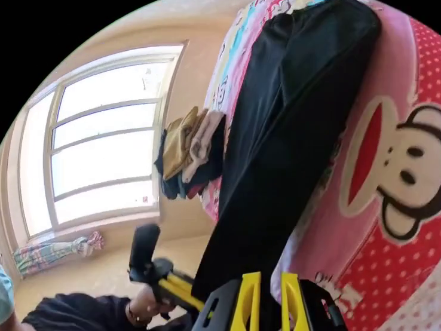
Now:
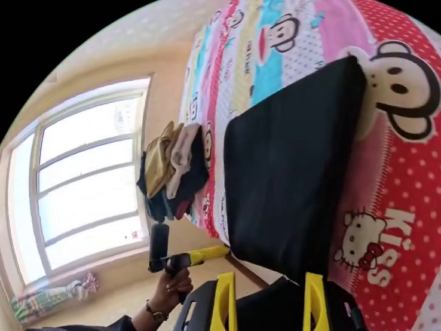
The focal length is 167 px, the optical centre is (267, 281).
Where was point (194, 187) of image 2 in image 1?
[210, 173]
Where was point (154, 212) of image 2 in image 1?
[168, 190]
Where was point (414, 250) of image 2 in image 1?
[353, 320]
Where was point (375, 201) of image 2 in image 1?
[340, 274]
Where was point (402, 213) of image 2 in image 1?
[355, 293]
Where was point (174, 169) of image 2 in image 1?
[191, 160]
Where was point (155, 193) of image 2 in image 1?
[170, 176]
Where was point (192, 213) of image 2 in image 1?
[203, 195]
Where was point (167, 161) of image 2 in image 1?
[186, 150]
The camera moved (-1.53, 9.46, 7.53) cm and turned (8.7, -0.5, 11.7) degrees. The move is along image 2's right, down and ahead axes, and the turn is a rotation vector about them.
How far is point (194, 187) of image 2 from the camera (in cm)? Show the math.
In image 1: (210, 173)
Lens distortion: too large to triangulate
Estimated depth ≈ 57.3 cm
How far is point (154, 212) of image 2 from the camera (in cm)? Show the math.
In image 1: (168, 190)
Lens distortion: too large to triangulate
Estimated depth ≈ 63.5 cm
